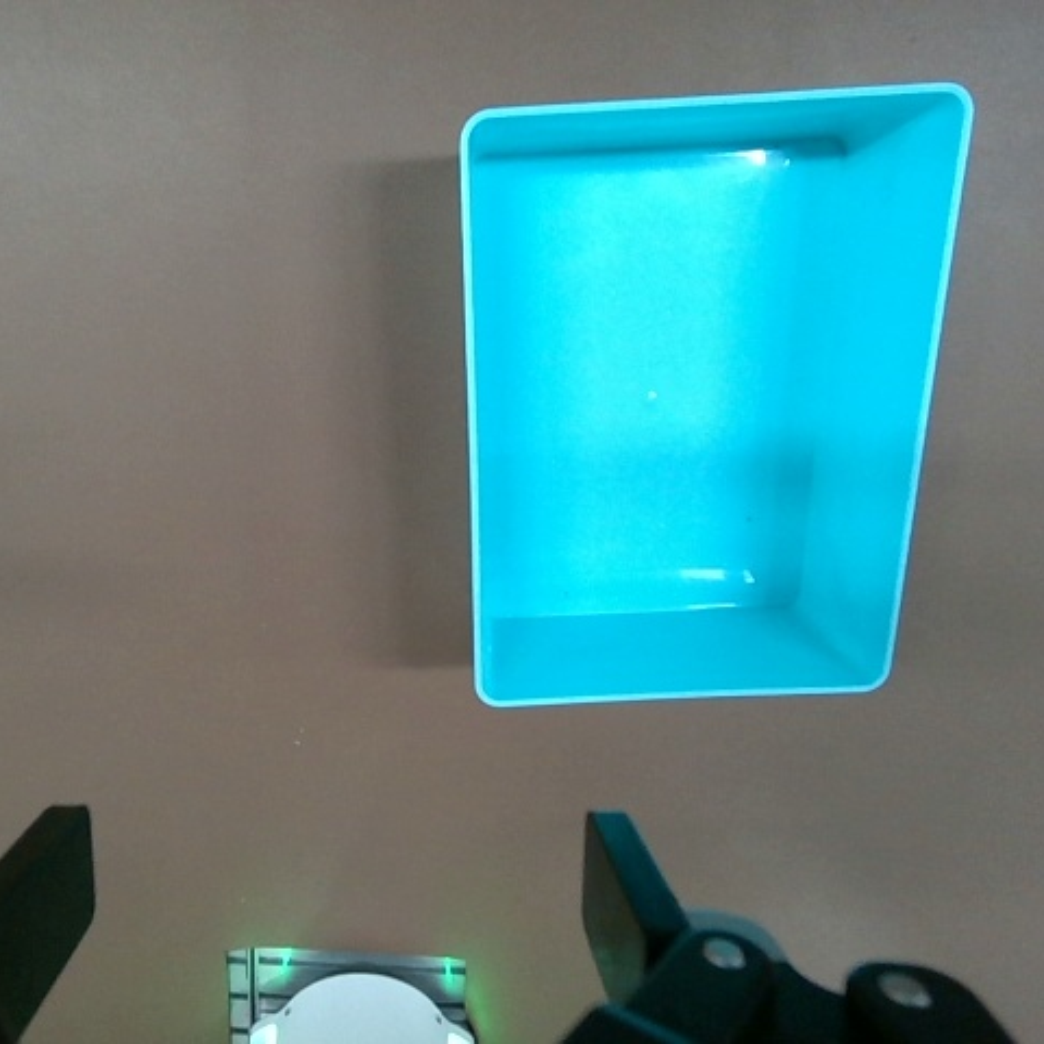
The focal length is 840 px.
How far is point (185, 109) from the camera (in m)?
0.492
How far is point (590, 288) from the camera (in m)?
0.521
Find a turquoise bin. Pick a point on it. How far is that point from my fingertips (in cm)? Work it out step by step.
Where the fingertips would meet: at (345, 832), depth ≈ 16.4 cm
Turquoise bin: at (707, 277), depth ≈ 51.8 cm
Forward = object depth - fingertip depth = 51.8 - 16.4 = 35.4 cm
Right of the fingertips ≈ 20.0 cm
Down from the fingertips ≈ -21.3 cm
Total distance = sqrt(forward^2 + right^2 + down^2) = sqrt(35.4^2 + 20.0^2 + (-21.3)^2) = 45.9 cm
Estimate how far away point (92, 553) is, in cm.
58.0
